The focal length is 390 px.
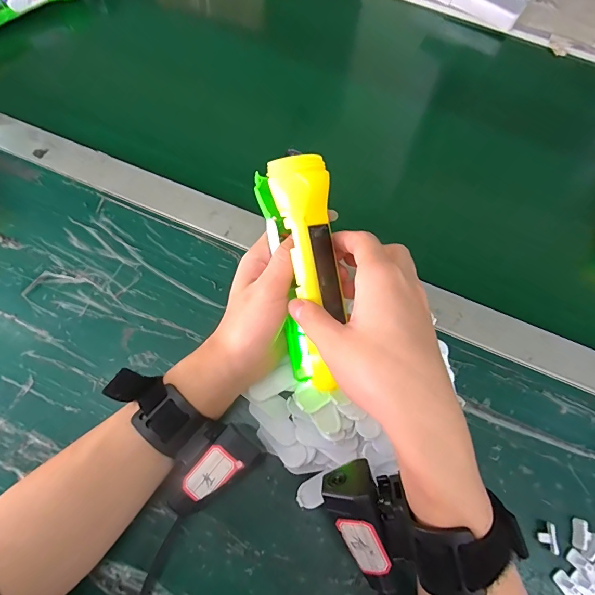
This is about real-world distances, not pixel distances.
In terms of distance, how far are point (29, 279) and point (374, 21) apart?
0.563 metres

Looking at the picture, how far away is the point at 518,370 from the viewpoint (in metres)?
0.340

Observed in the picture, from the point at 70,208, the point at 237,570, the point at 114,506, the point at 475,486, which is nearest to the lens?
the point at 475,486

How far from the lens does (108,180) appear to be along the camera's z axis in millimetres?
390

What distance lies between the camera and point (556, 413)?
1.083ft

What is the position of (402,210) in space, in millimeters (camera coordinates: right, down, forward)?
(204, -170, 753)

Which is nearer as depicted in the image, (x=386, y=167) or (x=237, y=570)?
(x=237, y=570)

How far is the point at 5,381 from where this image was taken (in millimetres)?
323

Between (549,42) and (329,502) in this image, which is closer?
(329,502)

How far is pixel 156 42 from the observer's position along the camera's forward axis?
552 mm

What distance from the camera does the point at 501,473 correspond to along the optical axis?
1.025 ft

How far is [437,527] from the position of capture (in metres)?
0.188

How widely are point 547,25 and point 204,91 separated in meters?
0.473

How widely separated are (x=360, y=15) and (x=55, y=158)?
1.500ft

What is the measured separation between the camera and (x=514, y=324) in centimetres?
35.6

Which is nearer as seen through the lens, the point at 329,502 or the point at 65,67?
the point at 329,502

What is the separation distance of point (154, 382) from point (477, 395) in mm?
265

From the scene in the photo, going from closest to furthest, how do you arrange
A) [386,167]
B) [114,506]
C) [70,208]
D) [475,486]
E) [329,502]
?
1. [475,486]
2. [329,502]
3. [114,506]
4. [70,208]
5. [386,167]

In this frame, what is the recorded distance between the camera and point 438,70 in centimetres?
59.2

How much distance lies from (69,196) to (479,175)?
0.617 metres

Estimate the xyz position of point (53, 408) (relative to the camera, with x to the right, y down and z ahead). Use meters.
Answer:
(-0.199, 0.091, 0.315)

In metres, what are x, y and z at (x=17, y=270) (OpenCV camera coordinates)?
(-0.257, -0.025, 0.354)

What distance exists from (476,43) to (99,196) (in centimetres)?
55.1
